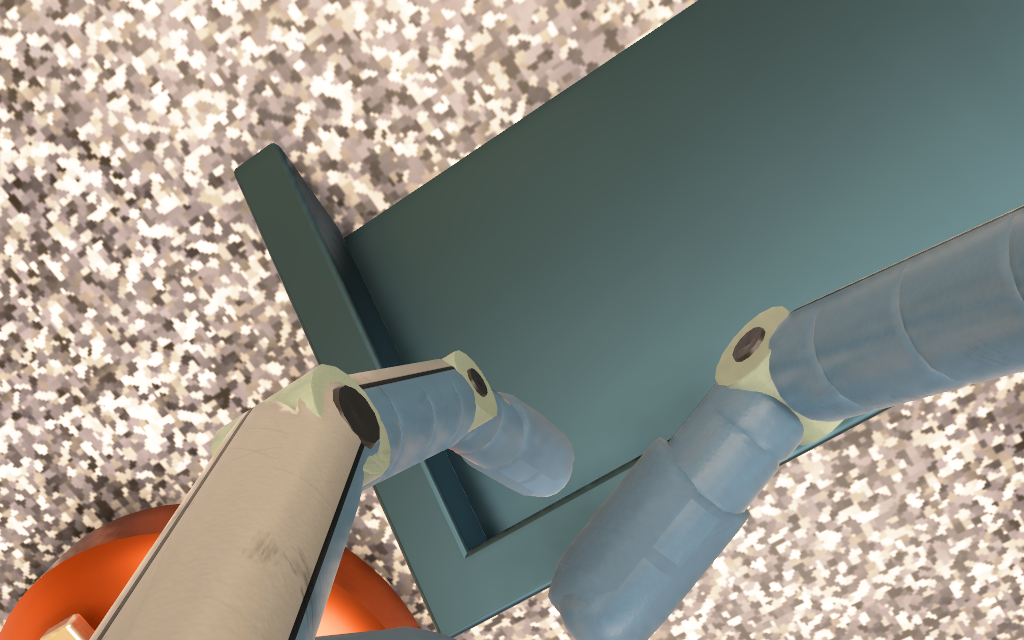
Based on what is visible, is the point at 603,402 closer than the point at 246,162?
Yes

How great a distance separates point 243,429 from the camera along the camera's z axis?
3.29 inches

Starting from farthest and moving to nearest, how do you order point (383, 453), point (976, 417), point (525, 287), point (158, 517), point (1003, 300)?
point (158, 517) > point (976, 417) > point (525, 287) > point (383, 453) > point (1003, 300)

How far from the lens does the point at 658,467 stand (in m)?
0.10

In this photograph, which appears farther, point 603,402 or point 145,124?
point 145,124

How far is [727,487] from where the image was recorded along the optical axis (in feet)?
0.33

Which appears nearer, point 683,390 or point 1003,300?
point 1003,300

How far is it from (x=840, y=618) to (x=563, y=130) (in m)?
0.22

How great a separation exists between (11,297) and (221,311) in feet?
0.26

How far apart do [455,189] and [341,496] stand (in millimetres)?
219

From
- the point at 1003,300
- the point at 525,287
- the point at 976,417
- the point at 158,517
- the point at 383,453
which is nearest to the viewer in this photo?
the point at 1003,300

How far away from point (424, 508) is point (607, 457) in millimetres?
57

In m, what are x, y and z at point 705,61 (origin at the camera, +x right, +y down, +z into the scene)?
(0.060, -0.081, 0.268)

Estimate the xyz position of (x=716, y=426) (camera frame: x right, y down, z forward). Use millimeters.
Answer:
(25, 13, 103)

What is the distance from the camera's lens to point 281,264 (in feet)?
0.94

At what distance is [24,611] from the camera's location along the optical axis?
1.076 feet

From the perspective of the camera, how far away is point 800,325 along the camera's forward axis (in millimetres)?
97

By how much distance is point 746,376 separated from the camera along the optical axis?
0.10 m

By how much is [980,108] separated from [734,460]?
0.19 metres

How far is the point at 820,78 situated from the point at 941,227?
0.06 m

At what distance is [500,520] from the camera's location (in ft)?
0.88

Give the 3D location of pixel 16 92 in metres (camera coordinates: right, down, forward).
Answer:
(-0.170, -0.078, 0.294)

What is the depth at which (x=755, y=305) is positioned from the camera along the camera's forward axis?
0.829ft
